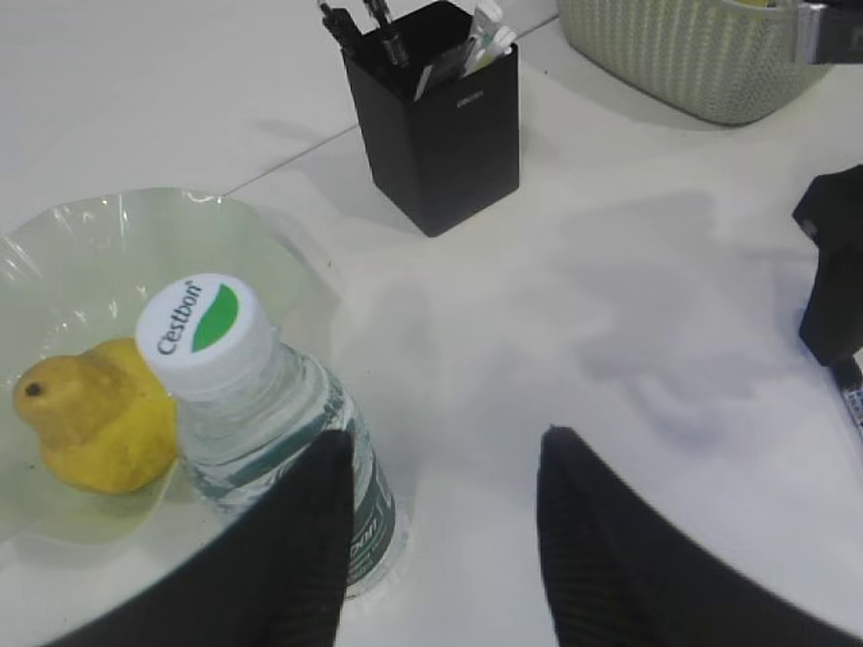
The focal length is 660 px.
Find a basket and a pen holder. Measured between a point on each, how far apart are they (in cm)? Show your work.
Basket: pixel (711, 57), depth ~ 41.5 cm
Pen holder: pixel (441, 151), depth ~ 38.0 cm
Gap across the image ~ 18.0 cm
Depth gap = 41.5 - 38.0 = 3.5 cm
Total distance = sqrt(gap across the image**2 + depth gap**2) = sqrt(18.0**2 + 3.5**2) = 18.3 cm
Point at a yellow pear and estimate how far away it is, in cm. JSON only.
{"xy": [100, 411], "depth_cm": 29.5}
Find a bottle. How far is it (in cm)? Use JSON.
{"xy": [256, 398], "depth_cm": 18.7}
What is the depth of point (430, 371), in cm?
36.6
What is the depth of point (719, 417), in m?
0.329
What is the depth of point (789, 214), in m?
0.403
